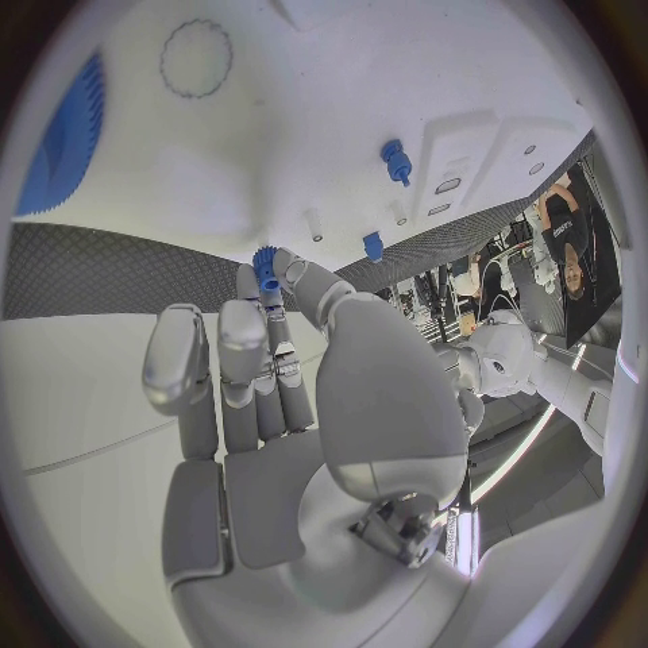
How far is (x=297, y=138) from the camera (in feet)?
0.220

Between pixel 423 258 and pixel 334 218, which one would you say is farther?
pixel 423 258

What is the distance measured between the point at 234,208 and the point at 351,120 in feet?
0.246

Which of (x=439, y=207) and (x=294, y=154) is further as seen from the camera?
(x=439, y=207)

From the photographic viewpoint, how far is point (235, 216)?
0.101 m

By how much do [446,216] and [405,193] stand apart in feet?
0.313

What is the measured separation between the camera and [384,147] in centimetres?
8.2

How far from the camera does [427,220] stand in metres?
0.176

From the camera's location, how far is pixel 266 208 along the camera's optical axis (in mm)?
105

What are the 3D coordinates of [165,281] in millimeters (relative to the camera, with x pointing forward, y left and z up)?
(134, 142, 32)

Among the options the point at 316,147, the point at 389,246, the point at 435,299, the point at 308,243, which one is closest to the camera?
the point at 316,147

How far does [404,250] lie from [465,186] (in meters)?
0.161

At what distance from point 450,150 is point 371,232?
0.107m

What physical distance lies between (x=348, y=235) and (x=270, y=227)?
0.083 m

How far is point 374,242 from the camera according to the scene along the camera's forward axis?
18.2 centimetres

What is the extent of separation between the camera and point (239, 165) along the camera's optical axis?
70 millimetres

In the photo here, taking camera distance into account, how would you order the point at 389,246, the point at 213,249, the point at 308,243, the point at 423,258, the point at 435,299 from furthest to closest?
the point at 435,299 > the point at 423,258 > the point at 389,246 > the point at 308,243 > the point at 213,249

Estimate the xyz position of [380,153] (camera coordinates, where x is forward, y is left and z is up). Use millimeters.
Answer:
(85, -36, 79)

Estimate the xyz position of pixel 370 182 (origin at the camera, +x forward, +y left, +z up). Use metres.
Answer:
(0.108, -0.036, 0.077)

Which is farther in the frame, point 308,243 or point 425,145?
point 308,243

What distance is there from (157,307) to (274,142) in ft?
0.659

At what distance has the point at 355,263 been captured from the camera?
269 mm

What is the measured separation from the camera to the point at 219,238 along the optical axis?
113 mm
